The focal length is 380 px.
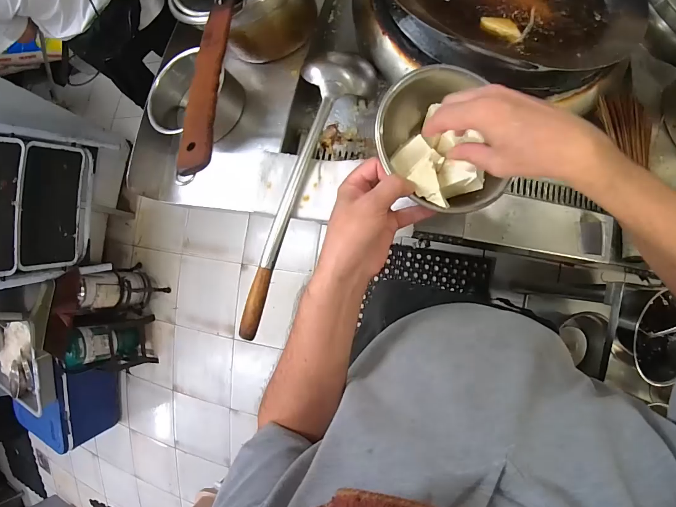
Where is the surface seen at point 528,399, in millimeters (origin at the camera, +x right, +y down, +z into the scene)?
(139, 110, 240)

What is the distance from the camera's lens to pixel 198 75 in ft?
1.171

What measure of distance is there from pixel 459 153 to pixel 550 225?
303 millimetres

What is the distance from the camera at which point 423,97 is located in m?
0.389

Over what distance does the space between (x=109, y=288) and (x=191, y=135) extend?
1.127 meters

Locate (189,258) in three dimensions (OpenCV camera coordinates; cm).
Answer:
(-59.8, 1.7, 143.3)

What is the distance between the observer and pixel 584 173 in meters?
0.239

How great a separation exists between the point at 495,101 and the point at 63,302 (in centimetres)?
123.7

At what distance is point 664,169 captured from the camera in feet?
1.630

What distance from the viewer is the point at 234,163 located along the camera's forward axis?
60.4cm

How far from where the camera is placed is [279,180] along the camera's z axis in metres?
0.583

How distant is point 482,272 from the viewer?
4.115 ft

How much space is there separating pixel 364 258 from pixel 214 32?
0.323m

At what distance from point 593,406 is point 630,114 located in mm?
535

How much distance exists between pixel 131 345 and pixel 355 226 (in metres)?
1.382

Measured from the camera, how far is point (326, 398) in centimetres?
37.2

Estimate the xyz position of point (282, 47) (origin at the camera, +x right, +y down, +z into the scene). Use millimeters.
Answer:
(-107, -352, 578)

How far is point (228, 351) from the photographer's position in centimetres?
141.4
